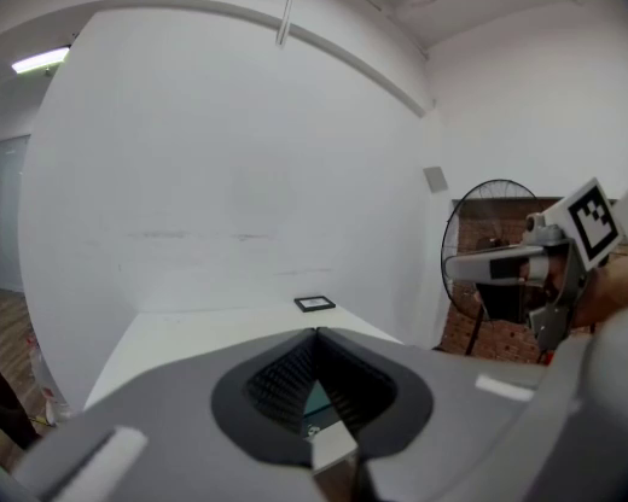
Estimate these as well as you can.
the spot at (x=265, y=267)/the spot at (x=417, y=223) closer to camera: The spot at (x=265, y=267).
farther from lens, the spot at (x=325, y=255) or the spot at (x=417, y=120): The spot at (x=417, y=120).
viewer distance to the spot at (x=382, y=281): 1.079 m.
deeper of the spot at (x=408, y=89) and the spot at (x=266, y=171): The spot at (x=408, y=89).
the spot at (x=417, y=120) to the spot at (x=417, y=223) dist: 0.837 m.
